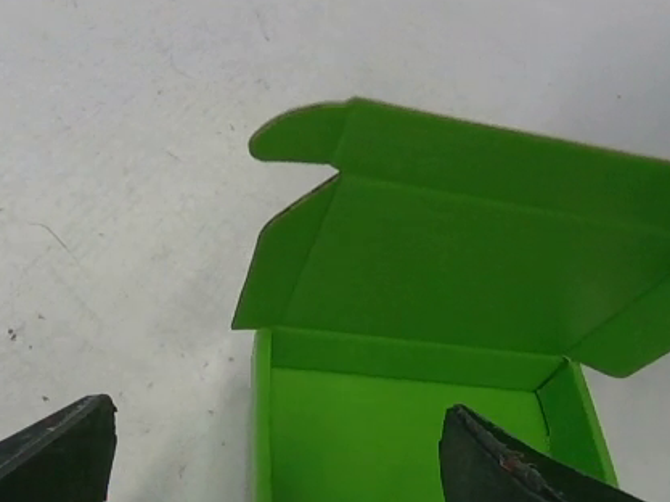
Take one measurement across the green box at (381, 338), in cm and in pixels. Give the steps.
Real size ≈ 15.2 cm
Opposite edges: (233, 324), (644, 364)
Size in pixels = √((644 − 233)² + (364 − 324)²) = 413 px
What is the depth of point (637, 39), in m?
0.440
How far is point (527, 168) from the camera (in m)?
0.155
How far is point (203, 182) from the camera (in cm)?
28.7
